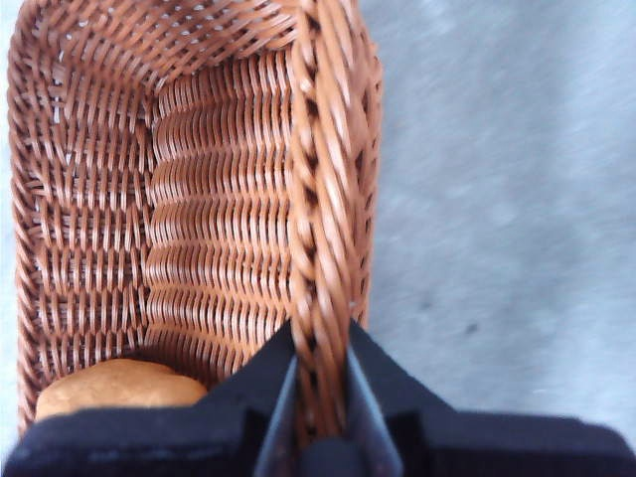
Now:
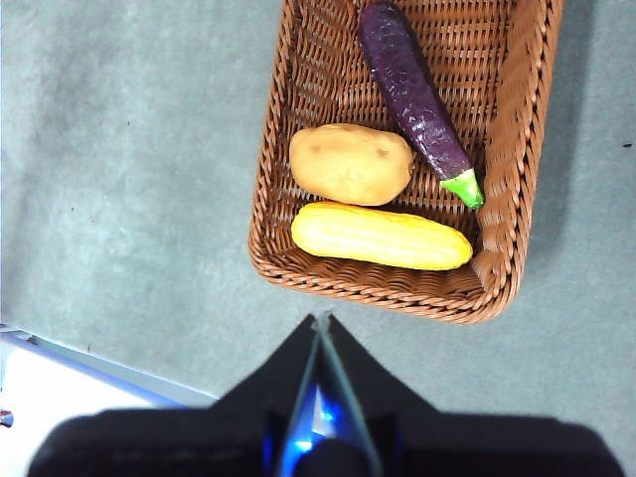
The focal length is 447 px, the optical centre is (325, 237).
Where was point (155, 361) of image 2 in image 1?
out of view
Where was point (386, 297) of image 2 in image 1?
out of view
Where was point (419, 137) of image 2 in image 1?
out of view
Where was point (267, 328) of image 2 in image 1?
out of view
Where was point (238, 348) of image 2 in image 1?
out of view
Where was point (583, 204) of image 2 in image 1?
out of view
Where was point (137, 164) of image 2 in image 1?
hidden
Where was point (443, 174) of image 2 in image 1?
out of view
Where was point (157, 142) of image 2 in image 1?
hidden
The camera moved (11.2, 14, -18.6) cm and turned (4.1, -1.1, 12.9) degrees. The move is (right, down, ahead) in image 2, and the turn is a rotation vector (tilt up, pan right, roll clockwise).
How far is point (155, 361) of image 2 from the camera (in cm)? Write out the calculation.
Same point in image 1: out of view, so can't triangulate
Depth ≈ 45.0 cm
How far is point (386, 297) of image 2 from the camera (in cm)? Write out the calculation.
Same point in image 1: out of view, so can't triangulate
Depth ≈ 28.9 cm
